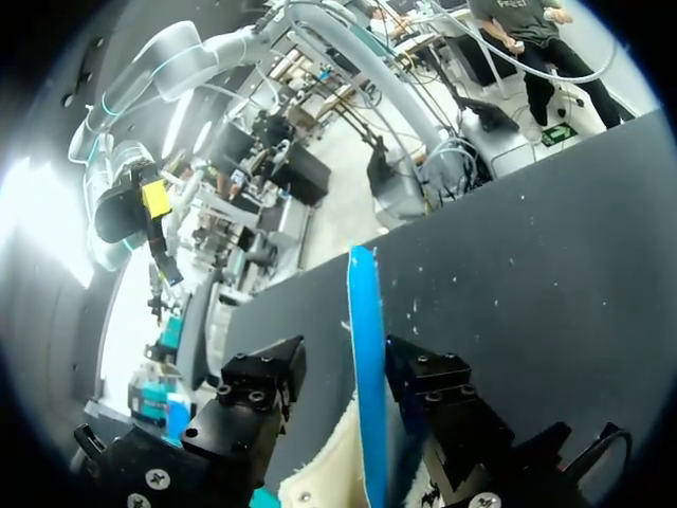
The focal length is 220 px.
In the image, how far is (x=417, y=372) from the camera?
75 mm

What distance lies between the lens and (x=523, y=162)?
61.6cm

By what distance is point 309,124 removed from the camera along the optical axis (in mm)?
3476

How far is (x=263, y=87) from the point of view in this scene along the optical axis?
369.1 centimetres

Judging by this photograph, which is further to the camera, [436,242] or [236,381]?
[436,242]

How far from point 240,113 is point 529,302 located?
5278 millimetres

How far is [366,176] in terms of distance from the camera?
1.778m

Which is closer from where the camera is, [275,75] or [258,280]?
[258,280]

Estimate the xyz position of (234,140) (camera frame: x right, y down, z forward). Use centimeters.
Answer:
(-101.0, -109.4, 164.8)

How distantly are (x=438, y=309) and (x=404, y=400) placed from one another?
115 millimetres

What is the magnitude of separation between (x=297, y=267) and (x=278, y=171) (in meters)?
0.918

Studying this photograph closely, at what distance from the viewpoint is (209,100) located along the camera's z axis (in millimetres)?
3262

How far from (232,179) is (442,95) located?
7.238 ft

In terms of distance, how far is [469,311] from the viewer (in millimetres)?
158

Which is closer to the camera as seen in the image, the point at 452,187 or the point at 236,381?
the point at 236,381

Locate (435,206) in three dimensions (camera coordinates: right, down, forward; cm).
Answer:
(41.4, -24.4, 94.8)

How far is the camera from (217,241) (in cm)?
352.9
